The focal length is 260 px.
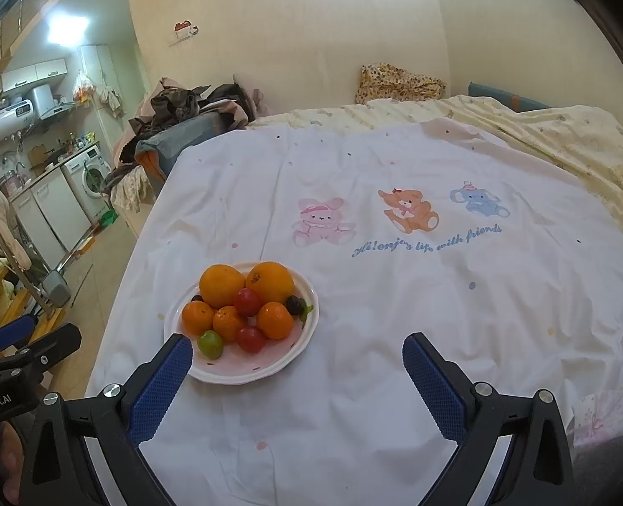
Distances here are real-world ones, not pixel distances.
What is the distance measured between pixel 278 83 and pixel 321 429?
66.01 inches

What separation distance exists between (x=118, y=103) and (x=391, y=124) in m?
2.978

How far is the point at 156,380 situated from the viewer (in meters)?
0.069

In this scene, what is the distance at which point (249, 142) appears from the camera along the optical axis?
756mm

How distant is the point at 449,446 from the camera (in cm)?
15.1

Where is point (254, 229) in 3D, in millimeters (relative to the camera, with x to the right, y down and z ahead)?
(-102, -43, 454)

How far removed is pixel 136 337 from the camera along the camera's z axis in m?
0.271

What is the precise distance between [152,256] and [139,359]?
0.727 ft

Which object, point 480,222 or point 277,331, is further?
point 480,222

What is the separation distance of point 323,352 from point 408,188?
0.386m

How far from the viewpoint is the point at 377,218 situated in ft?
1.387

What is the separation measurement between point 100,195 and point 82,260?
33.99 inches

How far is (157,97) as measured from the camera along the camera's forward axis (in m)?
0.689

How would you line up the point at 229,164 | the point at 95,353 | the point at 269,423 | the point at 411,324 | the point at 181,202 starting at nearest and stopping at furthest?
the point at 269,423 < the point at 411,324 < the point at 181,202 < the point at 229,164 < the point at 95,353

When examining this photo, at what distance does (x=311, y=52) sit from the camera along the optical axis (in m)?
1.239

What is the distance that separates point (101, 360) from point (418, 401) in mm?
438

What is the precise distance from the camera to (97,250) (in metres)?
1.590

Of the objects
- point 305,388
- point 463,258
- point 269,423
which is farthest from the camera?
point 463,258

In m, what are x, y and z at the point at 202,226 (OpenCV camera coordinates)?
(-0.211, -0.052, 0.467)

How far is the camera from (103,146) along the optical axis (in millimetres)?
2017

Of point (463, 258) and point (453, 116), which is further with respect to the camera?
point (453, 116)

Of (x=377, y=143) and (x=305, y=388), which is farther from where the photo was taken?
(x=377, y=143)

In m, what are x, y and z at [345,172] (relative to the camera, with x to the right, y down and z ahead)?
(0.080, -0.188, 0.581)
